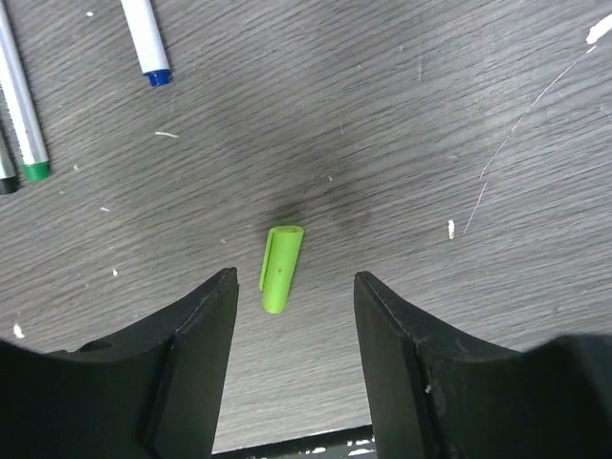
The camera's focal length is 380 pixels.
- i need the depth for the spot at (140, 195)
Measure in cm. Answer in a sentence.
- In this image, the depth of the spot at (140, 195) is roughly 16.7cm.
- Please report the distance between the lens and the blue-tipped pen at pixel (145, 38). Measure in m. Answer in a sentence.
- The distance between the lens and the blue-tipped pen at pixel (145, 38) is 0.134m.
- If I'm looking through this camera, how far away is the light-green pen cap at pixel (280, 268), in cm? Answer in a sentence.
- In this image, the depth of the light-green pen cap at pixel (280, 268) is roughly 16.0cm.
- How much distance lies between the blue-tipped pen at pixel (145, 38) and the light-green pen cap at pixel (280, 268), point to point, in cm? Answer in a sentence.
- Measured point to point, the blue-tipped pen at pixel (145, 38) and the light-green pen cap at pixel (280, 268) are 10.1cm apart.
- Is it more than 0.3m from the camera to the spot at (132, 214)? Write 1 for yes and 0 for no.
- 0
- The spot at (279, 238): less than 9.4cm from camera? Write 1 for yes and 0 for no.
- 0
